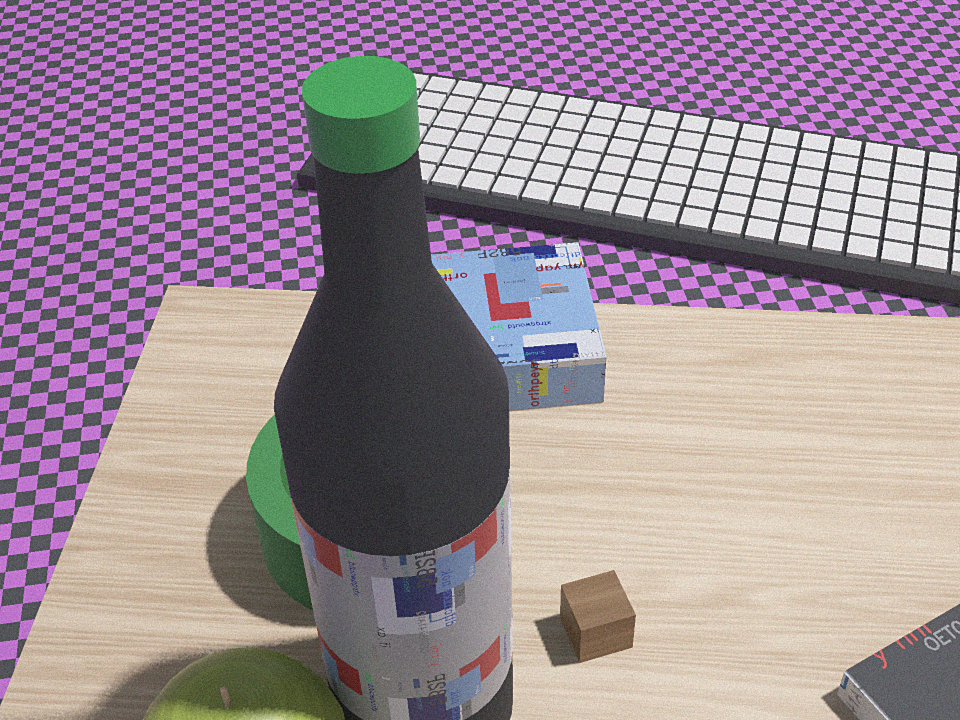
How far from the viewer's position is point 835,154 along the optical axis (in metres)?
0.794

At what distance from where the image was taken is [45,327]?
0.722 metres

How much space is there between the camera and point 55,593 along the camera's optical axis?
591mm

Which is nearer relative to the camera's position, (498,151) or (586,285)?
(586,285)

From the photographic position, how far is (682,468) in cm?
63.6

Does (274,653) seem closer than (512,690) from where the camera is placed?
Yes

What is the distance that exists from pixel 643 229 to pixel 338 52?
0.300 metres

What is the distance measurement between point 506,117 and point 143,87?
0.860 ft

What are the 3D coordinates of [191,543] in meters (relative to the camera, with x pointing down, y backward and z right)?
(0.087, -0.610, -0.136)

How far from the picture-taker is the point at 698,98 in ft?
2.854

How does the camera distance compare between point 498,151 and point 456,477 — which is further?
point 498,151

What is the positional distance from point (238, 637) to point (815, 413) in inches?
12.10

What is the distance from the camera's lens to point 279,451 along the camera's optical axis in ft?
1.922

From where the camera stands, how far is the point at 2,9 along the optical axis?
3.219 ft

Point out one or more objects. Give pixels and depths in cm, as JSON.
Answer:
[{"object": "bottle", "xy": [395, 429], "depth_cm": 38.4}, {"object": "block", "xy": [597, 616], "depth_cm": 54.6}]

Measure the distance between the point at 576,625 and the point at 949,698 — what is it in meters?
0.153

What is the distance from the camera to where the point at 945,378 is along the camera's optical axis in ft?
2.216

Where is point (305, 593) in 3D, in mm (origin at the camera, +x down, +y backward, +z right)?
(104, -574, -78)
